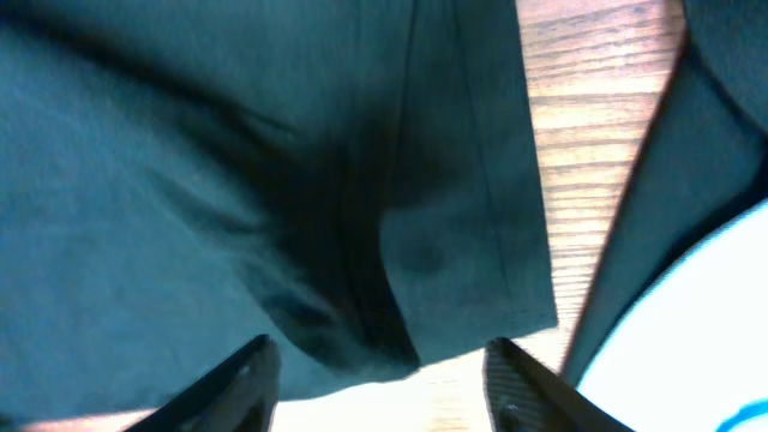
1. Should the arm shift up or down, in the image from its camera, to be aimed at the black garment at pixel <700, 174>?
Up
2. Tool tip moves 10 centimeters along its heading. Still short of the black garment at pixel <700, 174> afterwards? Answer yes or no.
No
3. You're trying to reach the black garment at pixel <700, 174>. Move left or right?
Right
